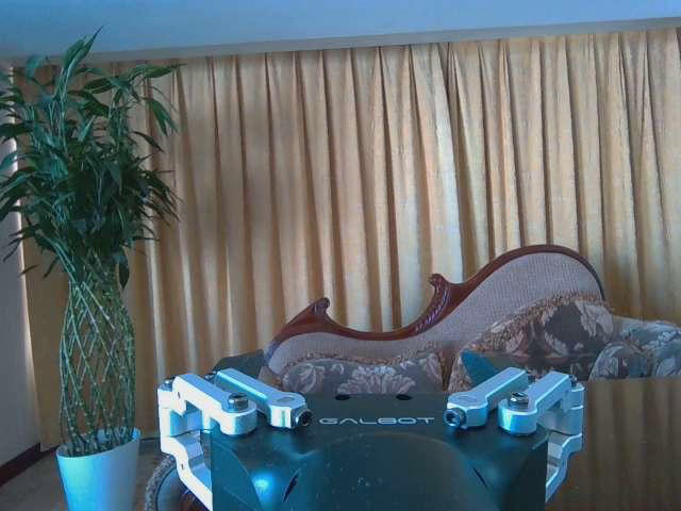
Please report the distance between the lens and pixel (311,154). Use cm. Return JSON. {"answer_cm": 256.1}
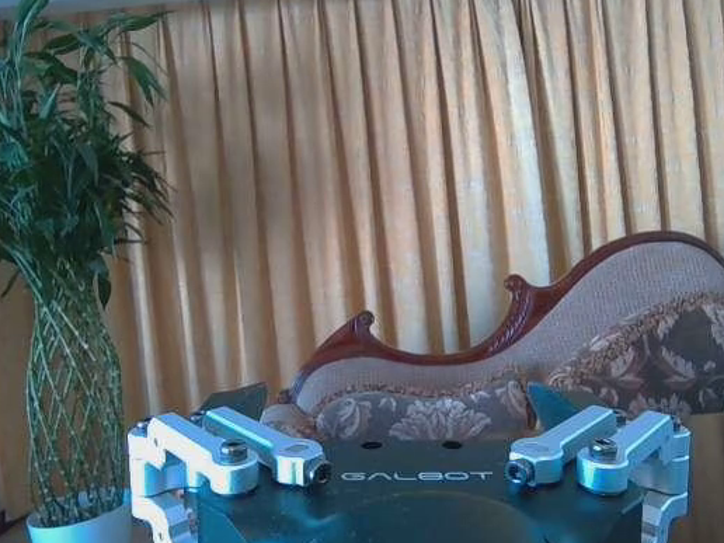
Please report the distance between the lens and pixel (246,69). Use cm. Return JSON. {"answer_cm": 255.7}
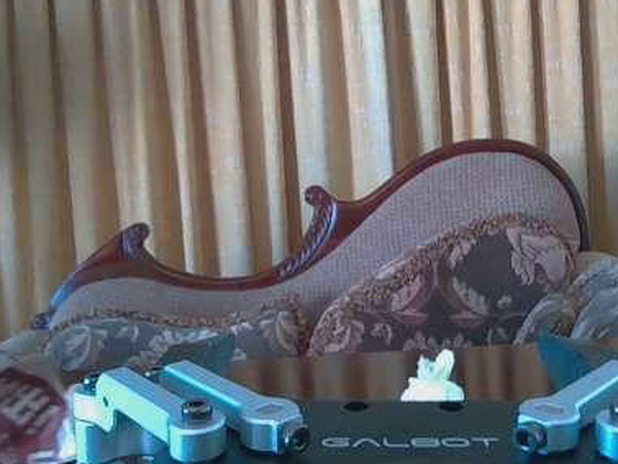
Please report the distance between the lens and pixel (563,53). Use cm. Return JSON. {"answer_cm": 238.6}
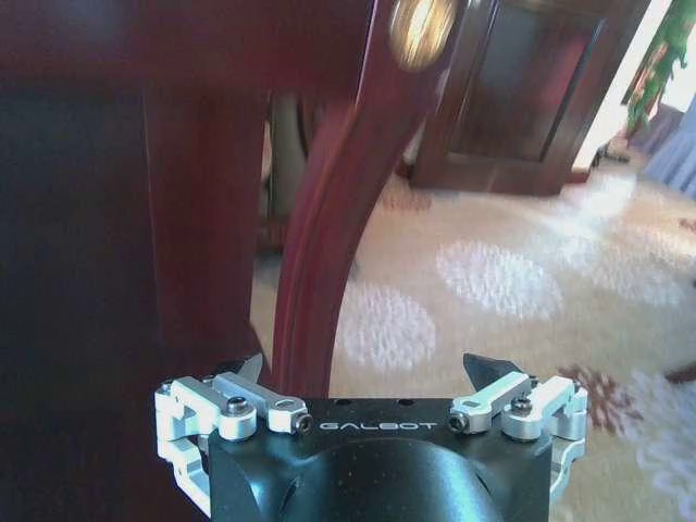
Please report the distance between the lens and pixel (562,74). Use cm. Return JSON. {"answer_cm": 186.0}
